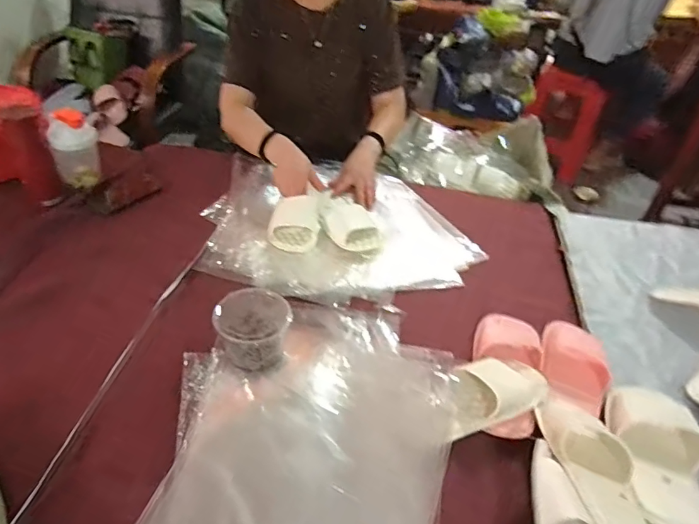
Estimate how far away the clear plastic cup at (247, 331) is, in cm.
72.5
